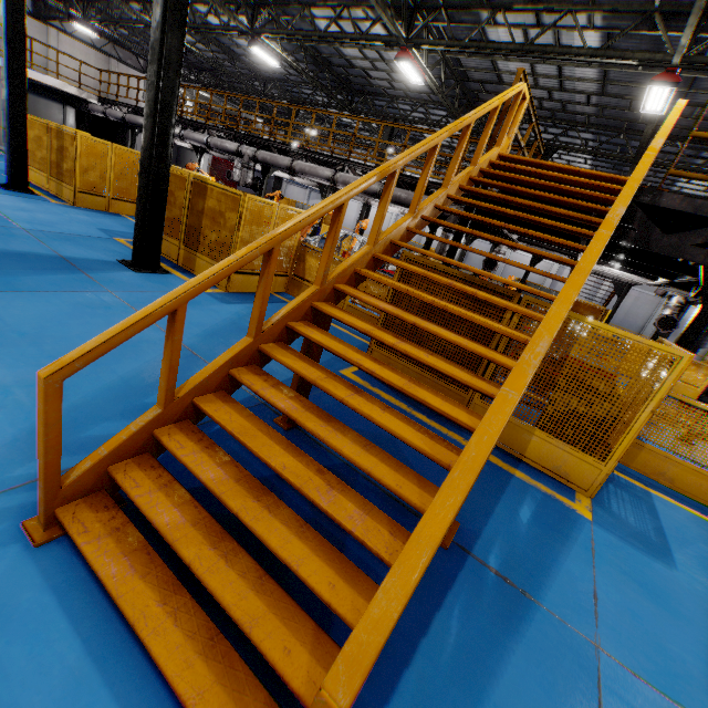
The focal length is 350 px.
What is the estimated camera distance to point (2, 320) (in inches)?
176

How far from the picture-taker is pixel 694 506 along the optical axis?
18.8 ft

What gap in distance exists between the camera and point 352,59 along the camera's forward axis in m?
16.8

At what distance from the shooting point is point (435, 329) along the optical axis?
330 cm

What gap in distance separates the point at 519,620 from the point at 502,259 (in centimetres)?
342

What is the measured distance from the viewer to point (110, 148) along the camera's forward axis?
11.9m

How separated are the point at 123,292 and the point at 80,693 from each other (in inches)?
243

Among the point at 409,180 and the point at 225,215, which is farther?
the point at 409,180

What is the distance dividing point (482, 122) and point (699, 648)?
22195 mm

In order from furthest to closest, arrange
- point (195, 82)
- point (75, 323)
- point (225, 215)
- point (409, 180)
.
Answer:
point (195, 82) > point (409, 180) > point (225, 215) > point (75, 323)

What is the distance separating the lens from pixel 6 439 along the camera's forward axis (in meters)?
2.93

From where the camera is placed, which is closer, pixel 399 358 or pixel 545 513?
pixel 545 513

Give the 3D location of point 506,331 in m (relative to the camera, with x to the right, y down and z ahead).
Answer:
(1.38, -0.21, 3.22)

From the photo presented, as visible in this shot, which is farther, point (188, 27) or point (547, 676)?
point (188, 27)

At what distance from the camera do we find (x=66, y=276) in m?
6.37

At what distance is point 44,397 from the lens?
199cm

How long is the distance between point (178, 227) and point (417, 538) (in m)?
9.84

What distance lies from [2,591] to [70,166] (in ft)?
46.6

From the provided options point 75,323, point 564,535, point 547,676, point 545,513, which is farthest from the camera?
point 75,323

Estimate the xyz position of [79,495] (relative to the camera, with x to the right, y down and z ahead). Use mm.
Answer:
(-1887, 968, 2430)

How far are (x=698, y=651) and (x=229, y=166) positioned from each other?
4851 cm

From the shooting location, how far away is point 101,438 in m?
3.25

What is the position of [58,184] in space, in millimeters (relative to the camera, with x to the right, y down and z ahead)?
(-10240, -5876, 12250)
